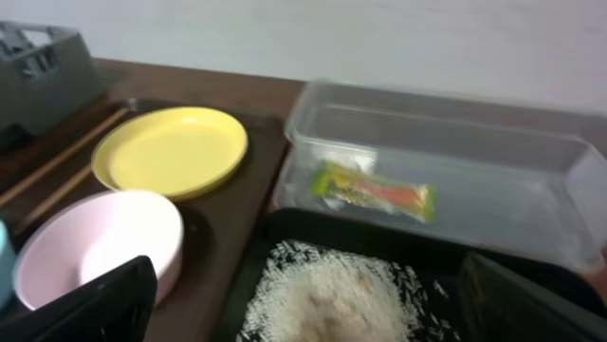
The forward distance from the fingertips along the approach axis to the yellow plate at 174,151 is 0.308 meters.
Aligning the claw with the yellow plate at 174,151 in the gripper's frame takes 0.171 meters to the left and 0.076 meters down.
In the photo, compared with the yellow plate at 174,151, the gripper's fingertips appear lower.
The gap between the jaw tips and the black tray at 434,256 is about 0.216 meters.
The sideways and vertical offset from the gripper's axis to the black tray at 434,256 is 0.117 meters to the right and 0.111 meters down.
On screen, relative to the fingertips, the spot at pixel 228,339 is lower.
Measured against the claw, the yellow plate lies left.
